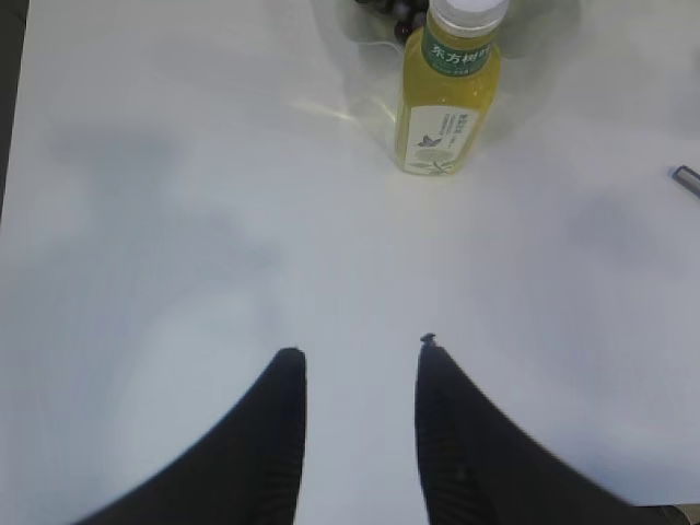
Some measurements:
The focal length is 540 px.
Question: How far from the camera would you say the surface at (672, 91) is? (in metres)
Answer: Roughly 0.475 m from the viewpoint.

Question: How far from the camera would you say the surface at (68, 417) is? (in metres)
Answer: Roughly 0.425 m from the viewpoint.

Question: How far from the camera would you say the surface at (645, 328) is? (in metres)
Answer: Roughly 0.429 m from the viewpoint.

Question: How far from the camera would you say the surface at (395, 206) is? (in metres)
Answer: Roughly 0.459 m from the viewpoint.

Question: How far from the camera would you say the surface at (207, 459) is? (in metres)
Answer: Roughly 0.076 m from the viewpoint.

